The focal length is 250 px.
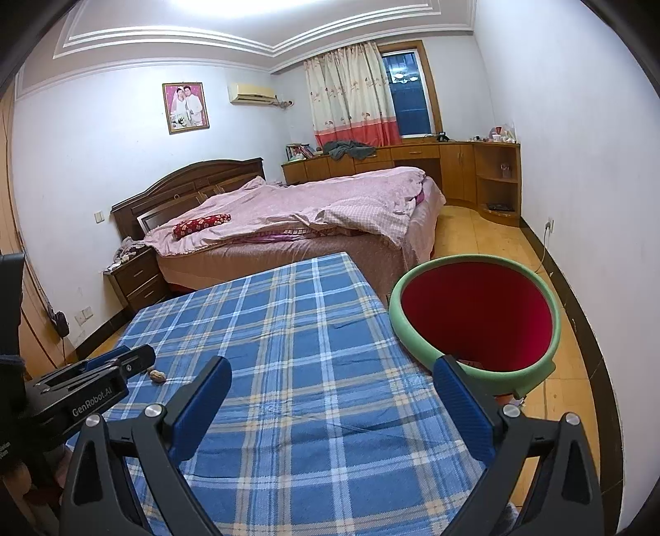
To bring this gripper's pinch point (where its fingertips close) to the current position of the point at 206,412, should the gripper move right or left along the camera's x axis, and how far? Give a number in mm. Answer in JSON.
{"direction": "left", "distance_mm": 50}

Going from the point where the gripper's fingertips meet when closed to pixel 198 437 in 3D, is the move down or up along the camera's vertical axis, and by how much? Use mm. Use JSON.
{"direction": "down", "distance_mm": 19}

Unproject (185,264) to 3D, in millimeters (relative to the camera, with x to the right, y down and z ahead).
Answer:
(-982, -148, 1503)

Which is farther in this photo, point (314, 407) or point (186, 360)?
point (186, 360)

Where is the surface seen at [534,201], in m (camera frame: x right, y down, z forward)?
(1.571, -0.663, 1.402)

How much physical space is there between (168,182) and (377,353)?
8.505 ft

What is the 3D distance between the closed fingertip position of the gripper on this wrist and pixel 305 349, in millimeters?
197

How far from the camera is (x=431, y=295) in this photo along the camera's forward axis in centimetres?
39.4

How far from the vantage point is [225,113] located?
7.979ft

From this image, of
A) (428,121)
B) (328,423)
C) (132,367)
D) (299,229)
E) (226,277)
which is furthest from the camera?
(428,121)

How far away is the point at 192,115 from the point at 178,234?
64.55 inches

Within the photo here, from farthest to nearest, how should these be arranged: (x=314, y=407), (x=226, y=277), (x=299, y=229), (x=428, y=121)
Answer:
(x=428, y=121), (x=226, y=277), (x=299, y=229), (x=314, y=407)

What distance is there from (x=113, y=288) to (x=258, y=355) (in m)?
2.172

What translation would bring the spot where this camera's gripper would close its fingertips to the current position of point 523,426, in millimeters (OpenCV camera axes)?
(59, 7, -77)

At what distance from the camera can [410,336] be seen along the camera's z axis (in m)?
0.258

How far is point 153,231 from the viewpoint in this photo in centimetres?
179.2

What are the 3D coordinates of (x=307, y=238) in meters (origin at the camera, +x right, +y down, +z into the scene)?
(-0.096, -0.203, 1.052)

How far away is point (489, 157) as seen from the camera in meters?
1.970

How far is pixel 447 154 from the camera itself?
2448 millimetres

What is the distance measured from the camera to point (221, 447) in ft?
0.661

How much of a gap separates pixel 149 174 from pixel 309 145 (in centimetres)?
253.9

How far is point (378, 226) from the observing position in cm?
87.4

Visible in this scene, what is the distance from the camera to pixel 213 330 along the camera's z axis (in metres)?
0.399

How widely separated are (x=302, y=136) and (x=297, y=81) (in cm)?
99.9

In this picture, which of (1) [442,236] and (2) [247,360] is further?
(1) [442,236]

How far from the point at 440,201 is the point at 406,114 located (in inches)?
67.28
